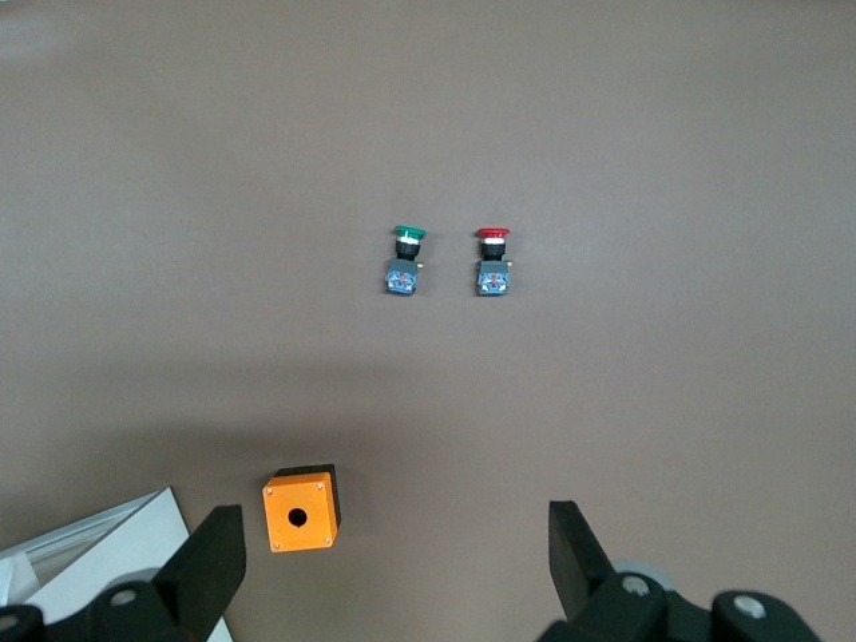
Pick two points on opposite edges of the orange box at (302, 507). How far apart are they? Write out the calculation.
Real size ≈ 8.2 cm
Edge pixels: (265, 512), (337, 504)
Size in the image = √((337 − 265)² + (512 − 504)²) = 72 px
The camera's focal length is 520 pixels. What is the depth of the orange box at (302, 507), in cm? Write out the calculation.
Depth = focal length × real size ÷ size in the image = 520 × 8.2 ÷ 72 = 59.2 cm
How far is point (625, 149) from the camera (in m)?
0.62
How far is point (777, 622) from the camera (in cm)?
9.1
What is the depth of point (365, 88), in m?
0.62
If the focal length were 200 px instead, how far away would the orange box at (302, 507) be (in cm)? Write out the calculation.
Depth = focal length × real size ÷ size in the image = 200 × 8.2 ÷ 72 = 22.8 cm
